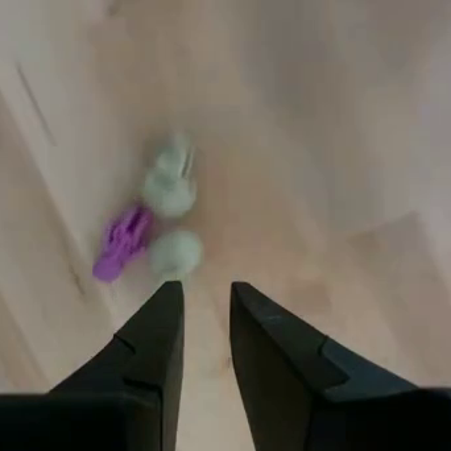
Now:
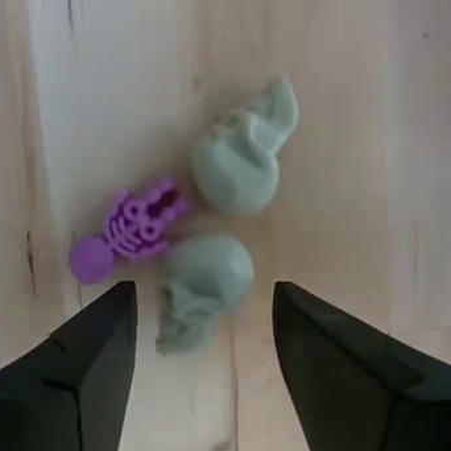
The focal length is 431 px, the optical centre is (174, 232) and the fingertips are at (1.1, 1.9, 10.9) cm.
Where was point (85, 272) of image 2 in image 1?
[106, 276]
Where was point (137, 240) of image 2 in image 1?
[128, 250]
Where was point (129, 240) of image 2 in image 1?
[123, 251]
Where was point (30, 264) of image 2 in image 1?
[77, 283]
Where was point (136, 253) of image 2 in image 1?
[130, 257]
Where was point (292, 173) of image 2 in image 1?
[205, 183]
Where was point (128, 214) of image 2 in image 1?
[117, 235]
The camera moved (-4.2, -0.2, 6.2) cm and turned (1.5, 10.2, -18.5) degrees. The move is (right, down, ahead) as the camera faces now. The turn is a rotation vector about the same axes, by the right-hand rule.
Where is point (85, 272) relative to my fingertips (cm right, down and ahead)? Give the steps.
Same point in image 1: (106, 276)
Lens distortion: small
With the camera's turn undone = (106, 276) rotated by (-1.5, -10.2, 18.5) degrees = (12, 252)
Disparity in x = 12 − 85 = -73 px
Pixels from centre = 12 − 174 = -162 px
Depth = (focal length × move right − pixels from centre × move ahead) ÷ disparity = (431 × (-4.2) − (-162) × 6.2) ÷ (-73) = (-1810.2 − (-1004.4)) ÷ (-73) = -805.8 ÷ (-73) = 11.0 cm
Right of the camera = (x − centre x) × depth ÷ focal length = (85 − 174) × 11.0 ÷ 431 = -2.3 cm
Down from the camera = (y − centre y) × depth ÷ focal length = (272 − 232) × 11.0 ÷ 431 = 1.0 cm
Offset = (right, down, depth) − fingertips = (-2.3, 1.0, 11.0) − (1.1, 1.9, 10.9) = (-3.4, -0.9, 0.1) cm
Between the fingers? maybe
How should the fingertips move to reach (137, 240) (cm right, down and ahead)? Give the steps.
Same point in image 1: (128, 250)
Lens distortion: small
With the camera's turn undone = (128, 250) rotated by (-1.5, -10.2, 18.5) degrees = (44, 233)
Disparity in x = 44 − 137 = -93 px
Pixels from centre = 44 − 174 = -130 px
Depth = (focal length × move right − pixels from centre × move ahead) ÷ disparity = (431 × (-4.2) − (-130) × 6.2) ÷ (-93) = (-1810.2 − (-806)) ÷ (-93) = -1004.2 ÷ (-93) = 10.8 cm
Right of the camera = (x − centre x) × depth ÷ focal length = (137 − 174) × 10.8 ÷ 431 = -0.9 cm
Down from the camera = (y − centre y) × depth ÷ focal length = (240 − 232) × 10.8 ÷ 431 = 0.2 cm
Offset = (right, down, depth) − fingertips = (-0.9, 0.2, 10.8) − (1.1, 1.9, 10.9) = (-2.0, -1.7, -0.1) cm
Between the fingers? maybe
